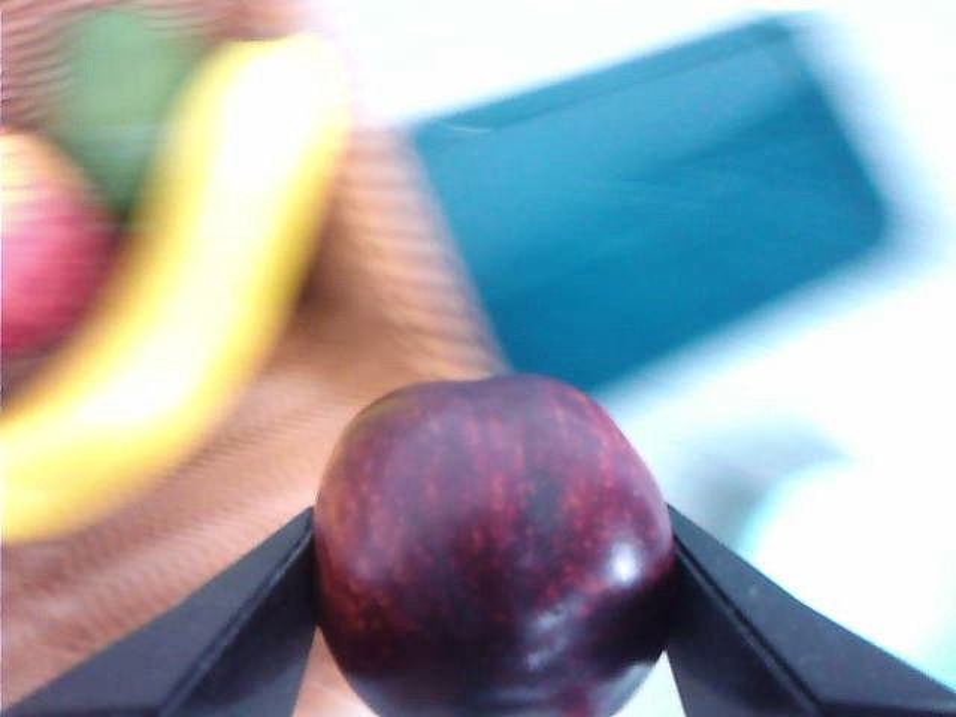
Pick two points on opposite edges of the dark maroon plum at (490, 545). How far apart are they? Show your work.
Real span ≈ 5.1 cm
Edge pixels: (317, 545), (672, 545)
Apparent span = 672 - 317 = 355 px
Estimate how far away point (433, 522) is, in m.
0.087
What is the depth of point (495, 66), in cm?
33.9
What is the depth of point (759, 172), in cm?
35.9
